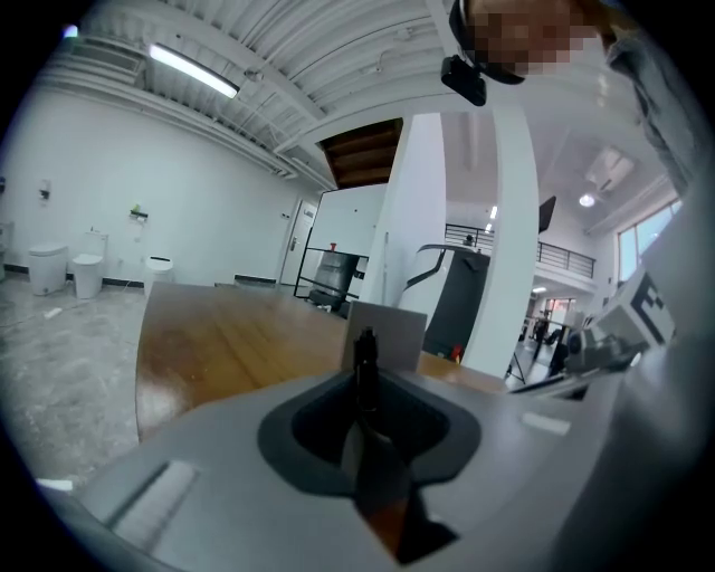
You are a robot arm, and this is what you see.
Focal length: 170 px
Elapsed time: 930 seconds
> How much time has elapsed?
930 seconds
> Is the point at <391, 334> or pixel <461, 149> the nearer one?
the point at <391, 334>
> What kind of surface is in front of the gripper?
A brown wooden tabletop
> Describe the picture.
A fisheye view from a grey gripper shows a brown wooden table in a large white-walled room, with toilets along the left wall, a white pillar, and a person with a blurred face at the upper right.
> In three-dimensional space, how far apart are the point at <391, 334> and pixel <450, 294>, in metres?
1.15 metres
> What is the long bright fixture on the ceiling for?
Lighting the room
